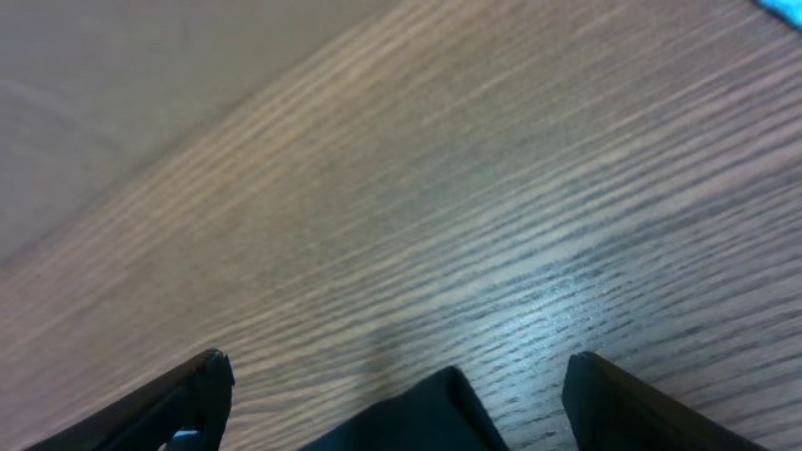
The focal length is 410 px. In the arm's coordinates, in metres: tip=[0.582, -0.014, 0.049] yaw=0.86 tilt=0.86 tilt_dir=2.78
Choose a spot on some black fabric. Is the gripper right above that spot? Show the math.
Black fabric: pixel (432, 419)
Going straight down, the gripper lands at: (454, 375)
Error right in the image: about -0.007 m
Error up in the image: about -0.013 m
Image right, in the arm's axes = (cos(yaw), sin(yaw)) = (cos(0.86), sin(0.86)) = (0.652, 0.758)
Image up, in the arm's axes = (-sin(yaw), cos(yaw)) = (-0.758, 0.652)
Move = error right * image right + error up * image up = -0.007 * (0.652, 0.758) + (-0.013) * (-0.758, 0.652) = (0.005, -0.014) m
New position = tip + move = (0.582, -0.014) + (0.005, -0.014) = (0.587, -0.028) m
Distance to move = sqrt(0.005^2 + (-0.014)^2) = 0.015 m
Lined up (within 0.02 m)? 0.015 < 0.02, so yes
